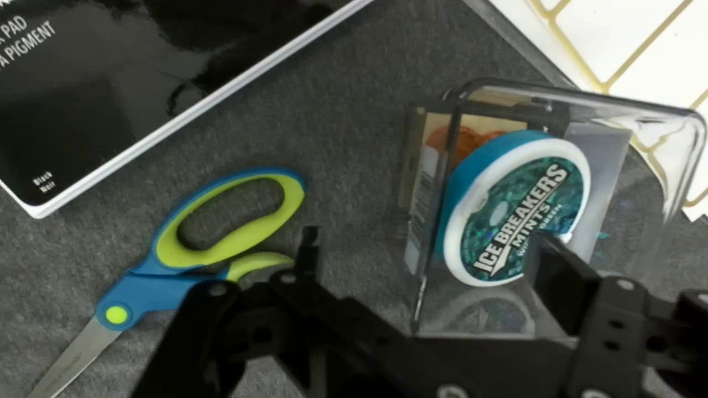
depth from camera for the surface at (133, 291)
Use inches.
8.0 inches, roughly.
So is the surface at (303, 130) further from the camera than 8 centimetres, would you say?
yes
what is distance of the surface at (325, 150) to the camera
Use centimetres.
Maybe 20.9 centimetres.
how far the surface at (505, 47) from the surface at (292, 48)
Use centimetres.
I get 11.1 centimetres.
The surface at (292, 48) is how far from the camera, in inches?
Approximately 7.0 inches.
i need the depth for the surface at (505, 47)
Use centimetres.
Maybe 21.0 centimetres.
